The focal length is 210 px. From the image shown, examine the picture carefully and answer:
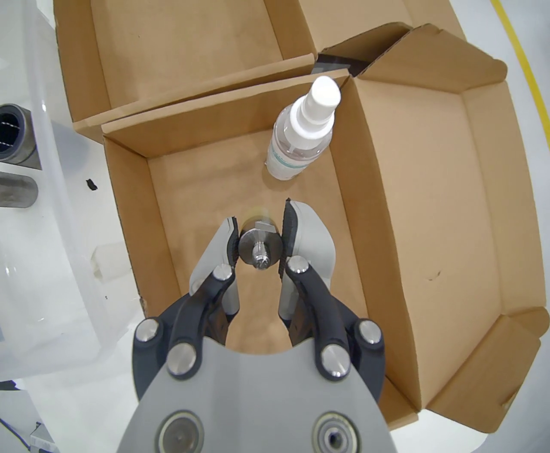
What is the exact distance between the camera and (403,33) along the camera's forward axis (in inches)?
5.49

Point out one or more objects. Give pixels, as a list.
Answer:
- threaded stud (258, 249)
- small clear spray bottle (302, 137)

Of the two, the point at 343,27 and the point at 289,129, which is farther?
the point at 343,27

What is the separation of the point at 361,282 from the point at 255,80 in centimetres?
23.7

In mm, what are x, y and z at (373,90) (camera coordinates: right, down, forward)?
(92, -112, 172)

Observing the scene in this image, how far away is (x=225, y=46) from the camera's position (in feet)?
0.739

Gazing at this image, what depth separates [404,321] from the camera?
0.180 m

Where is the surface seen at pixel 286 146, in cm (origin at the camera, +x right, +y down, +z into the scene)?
(1.3, -4.8, 13.6)

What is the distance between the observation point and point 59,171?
5.22 inches

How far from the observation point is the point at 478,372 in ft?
0.638

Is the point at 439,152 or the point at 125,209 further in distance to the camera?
the point at 439,152

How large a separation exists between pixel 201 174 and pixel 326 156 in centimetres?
14.3

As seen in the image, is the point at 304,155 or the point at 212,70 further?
the point at 212,70

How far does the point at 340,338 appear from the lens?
0.204 feet

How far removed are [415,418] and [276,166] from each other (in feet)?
0.902

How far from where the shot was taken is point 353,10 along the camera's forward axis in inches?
7.51

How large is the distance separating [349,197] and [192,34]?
257 millimetres

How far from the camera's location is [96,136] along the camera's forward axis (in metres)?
0.173
